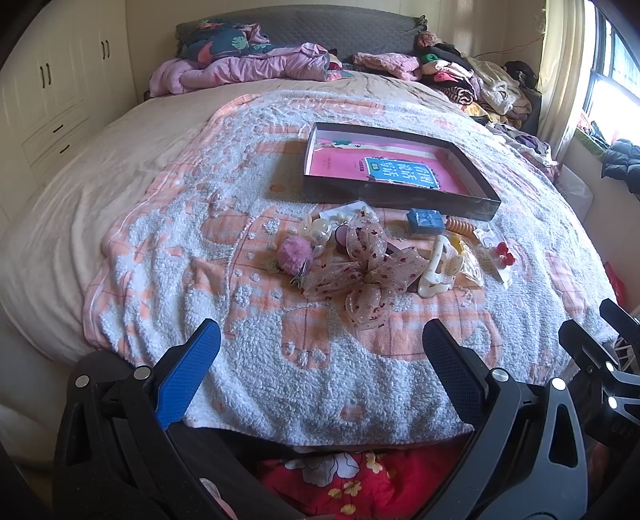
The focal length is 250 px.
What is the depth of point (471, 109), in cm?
124.4
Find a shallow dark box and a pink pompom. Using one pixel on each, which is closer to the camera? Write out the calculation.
Shallow dark box: at (481, 203), depth ~ 29.7 cm
Pink pompom: at (296, 250), depth ~ 23.5 cm
Compare the depths: 23.5 < 29.7
Answer: pink pompom
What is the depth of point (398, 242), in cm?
27.9
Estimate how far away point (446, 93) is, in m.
1.25
